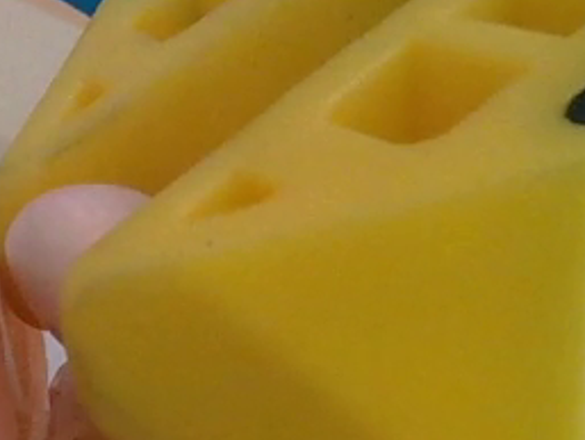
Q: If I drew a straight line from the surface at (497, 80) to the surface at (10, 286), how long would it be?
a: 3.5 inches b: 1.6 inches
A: b
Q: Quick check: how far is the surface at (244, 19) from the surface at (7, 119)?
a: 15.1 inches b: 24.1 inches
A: b
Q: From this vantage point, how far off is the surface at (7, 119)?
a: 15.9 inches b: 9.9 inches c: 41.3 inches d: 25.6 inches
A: d
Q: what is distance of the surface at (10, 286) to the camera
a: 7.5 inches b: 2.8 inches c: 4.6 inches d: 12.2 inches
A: b
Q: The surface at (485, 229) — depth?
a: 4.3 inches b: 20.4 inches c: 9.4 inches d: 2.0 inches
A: d
